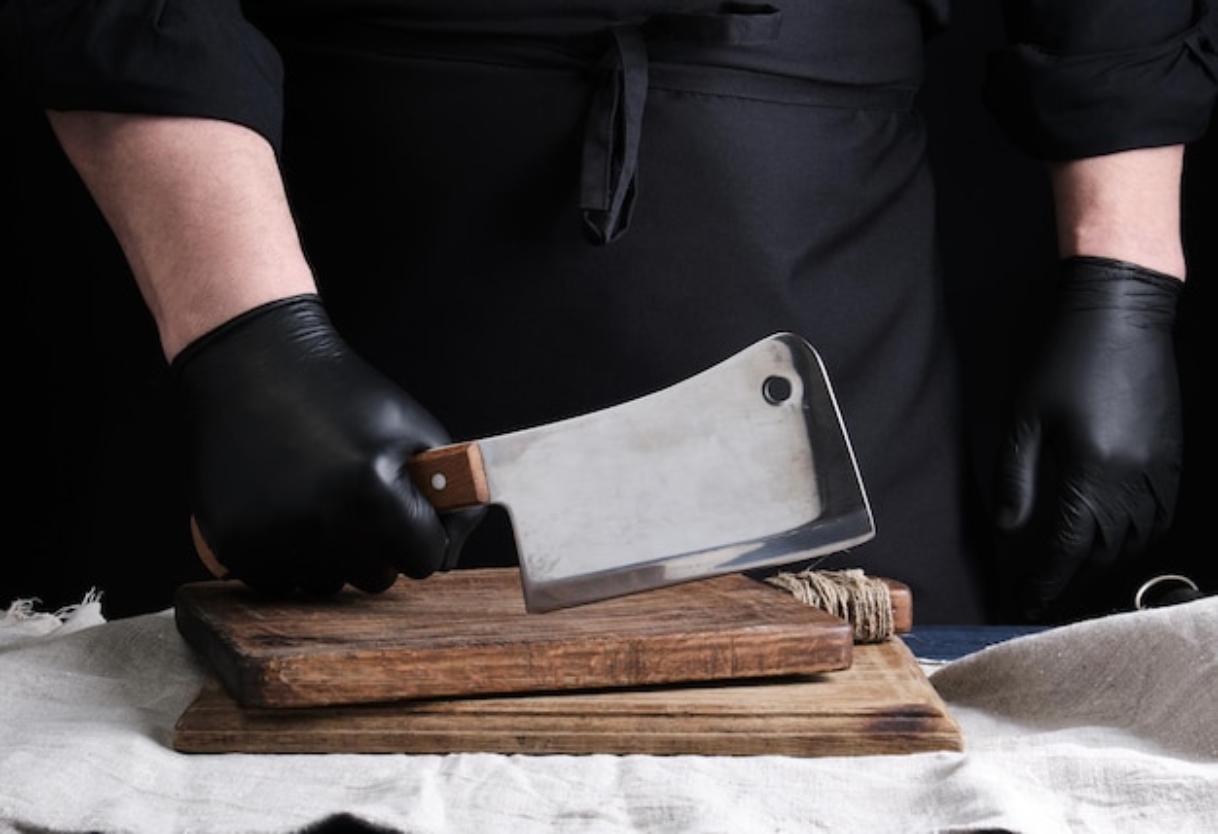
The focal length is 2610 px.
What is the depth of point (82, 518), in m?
1.89
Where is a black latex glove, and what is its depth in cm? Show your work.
Pixel: (1098, 424)
Endpoints: (1039, 615), (1125, 265)
Size in the image = √((1125 − 1039)² + (615 − 265)²) = 360 px
True size ≈ 21.6 cm
Depth = focal length × true size / size in the image = 2610 × 21.6 / 360 = 156.6 cm
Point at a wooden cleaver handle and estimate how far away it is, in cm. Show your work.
Pixel: (425, 471)
Endpoints: (199, 556), (479, 467)
Size in the image = √((479 − 199)² + (556 − 467)²) = 294 px
True size ≈ 13.3 cm
Depth = focal length × true size / size in the image = 2610 × 13.3 / 294 = 118.1 cm
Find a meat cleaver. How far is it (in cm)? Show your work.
Pixel: (668, 481)
Endpoints: (438, 508), (851, 450)
Size in the image = √((851 − 438)² + (508 − 450)²) = 417 px
True size ≈ 18.4 cm
Depth = focal length × true size / size in the image = 2610 × 18.4 / 417 = 115.2 cm
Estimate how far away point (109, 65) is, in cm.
126.0
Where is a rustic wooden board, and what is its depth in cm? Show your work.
Pixel: (617, 720)
Endpoints: (174, 731), (944, 708)
Size in the image = √((944 − 174)² + (731 − 708)²) = 770 px
True size ≈ 32.0 cm
Depth = focal length × true size / size in the image = 2610 × 32.0 / 770 = 108.5 cm
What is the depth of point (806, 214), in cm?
149.4
